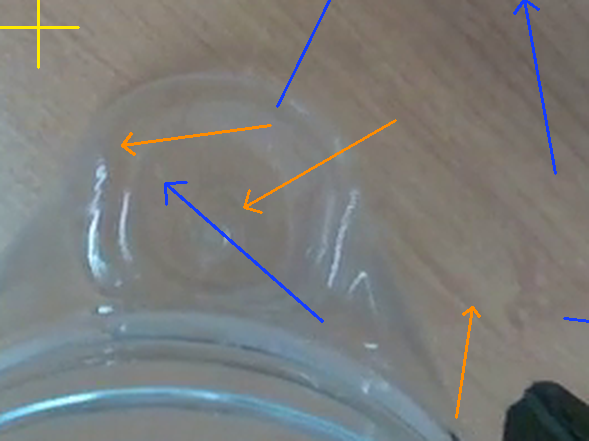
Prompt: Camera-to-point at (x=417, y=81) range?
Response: About 18 centimeters.

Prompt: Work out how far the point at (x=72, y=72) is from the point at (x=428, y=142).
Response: approx 7 centimeters

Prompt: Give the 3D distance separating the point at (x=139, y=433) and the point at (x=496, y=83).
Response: Approximately 11 centimeters.

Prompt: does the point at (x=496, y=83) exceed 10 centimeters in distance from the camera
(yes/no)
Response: yes

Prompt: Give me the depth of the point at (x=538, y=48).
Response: Somewhere near 18 centimeters.

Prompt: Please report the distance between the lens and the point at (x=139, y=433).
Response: The point at (x=139, y=433) sits about 20 centimeters away.

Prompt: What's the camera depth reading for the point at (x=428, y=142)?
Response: Depth: 18 centimeters.

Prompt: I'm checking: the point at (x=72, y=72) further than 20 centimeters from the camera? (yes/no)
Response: no

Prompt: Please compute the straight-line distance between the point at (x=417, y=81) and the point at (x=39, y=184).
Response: 8 centimeters

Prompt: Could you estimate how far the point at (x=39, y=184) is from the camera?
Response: It's roughly 18 centimeters from the lens.

